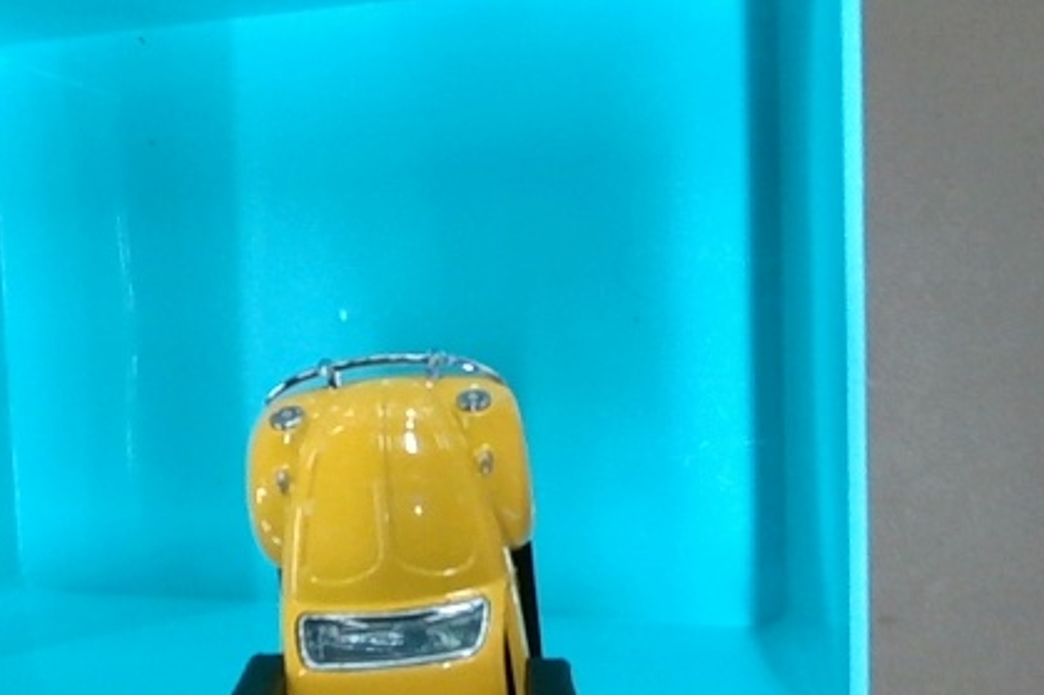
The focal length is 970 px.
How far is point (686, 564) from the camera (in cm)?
32.6
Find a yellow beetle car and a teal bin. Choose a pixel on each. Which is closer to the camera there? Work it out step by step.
Yellow beetle car: pixel (392, 491), depth ≈ 14.8 cm
Teal bin: pixel (103, 150), depth ≈ 36.9 cm
Compare the depths: 14.8 < 36.9
Answer: yellow beetle car
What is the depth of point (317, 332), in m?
0.354
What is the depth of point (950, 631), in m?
0.312
